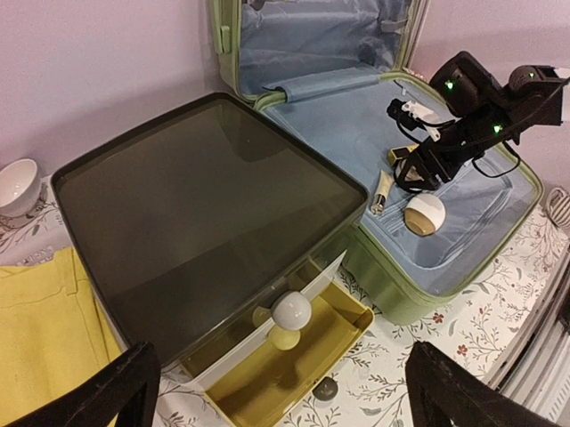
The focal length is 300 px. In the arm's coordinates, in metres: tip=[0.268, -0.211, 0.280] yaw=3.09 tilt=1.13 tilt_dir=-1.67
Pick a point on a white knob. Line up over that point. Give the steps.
White knob: pixel (291, 310)
Spot straight below the gripper: (260, 401)
Gap right in the picture ≈ 0.014 m
Gap up in the picture ≈ 0.052 m
Picture right, in the arm's axes = (cos(yaw), sin(yaw)) = (cos(3.09), sin(3.09)) = (-0.999, 0.052)
Picture up, in the arm's axes = (-sin(yaw), cos(yaw)) = (-0.052, -0.999)
Move = gap right * picture right + gap up * picture up = 0.014 * (-0.999, 0.052) + 0.052 * (-0.052, -0.999) = (-0.017, -0.051) m
Goal = tip + move = (0.268, -0.211) + (-0.017, -0.051) = (0.251, -0.262) m
Length of the move = sqrt((-0.017)^2 + (-0.051)^2) = 0.054 m
Lined up to begin with (within 0.02 m)? 0.054 >= 0.02, so no
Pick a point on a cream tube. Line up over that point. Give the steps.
Cream tube: pixel (386, 178)
Spot straight below the gripper: (260, 401)
Gap right in the picture ≈ 0.189 m
Gap up in the picture ≈ 0.314 m
Picture right, in the arm's axes = (cos(yaw), sin(yaw)) = (cos(3.09), sin(3.09)) = (-0.999, 0.052)
Picture up, in the arm's axes = (-sin(yaw), cos(yaw)) = (-0.052, -0.999)
Move = gap right * picture right + gap up * picture up = 0.189 * (-0.999, 0.052) + 0.314 * (-0.052, -0.999) = (-0.205, -0.304) m
Goal = tip + move = (0.268, -0.211) + (-0.205, -0.304) = (0.063, -0.515) m
Length of the move = sqrt((-0.205)^2 + (-0.304)^2) = 0.367 m
Lined up to begin with (within 0.02 m)? 0.367 >= 0.02, so no
